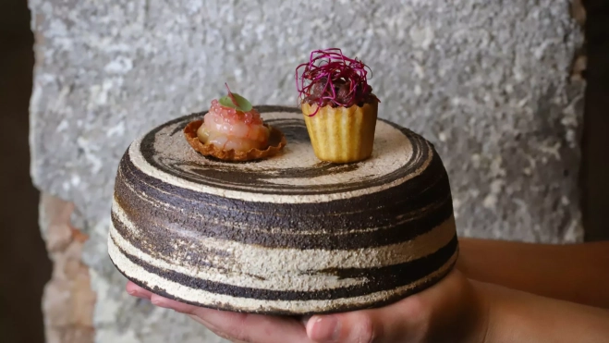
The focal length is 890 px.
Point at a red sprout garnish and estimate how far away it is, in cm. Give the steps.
Pixel: (332, 75)
Edge pixels: (296, 74), (371, 87)
Span in the image = √((371 - 296)² + (87 - 74)²) = 76 px
Real span ≈ 3.7 cm
Depth = focal length × real span / span in the image = 890 × 3.7 / 76 = 43.3 cm
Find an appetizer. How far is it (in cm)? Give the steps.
Pixel: (337, 105)
Edge pixels: (323, 50), (351, 161)
Span in the image = √((351 - 323)² + (161 - 50)²) = 114 px
Real span ≈ 5.4 cm
Depth = focal length × real span / span in the image = 890 × 5.4 / 114 = 42.2 cm
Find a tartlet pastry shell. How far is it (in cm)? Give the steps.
Pixel: (233, 153)
Edge pixels: (186, 140), (282, 148)
Span in the image = √((282 - 186)² + (148 - 140)²) = 96 px
Real span ≈ 4.7 cm
Depth = focal length × real span / span in the image = 890 × 4.7 / 96 = 43.6 cm
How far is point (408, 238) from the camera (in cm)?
38.9
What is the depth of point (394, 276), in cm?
38.7
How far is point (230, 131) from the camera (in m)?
0.427
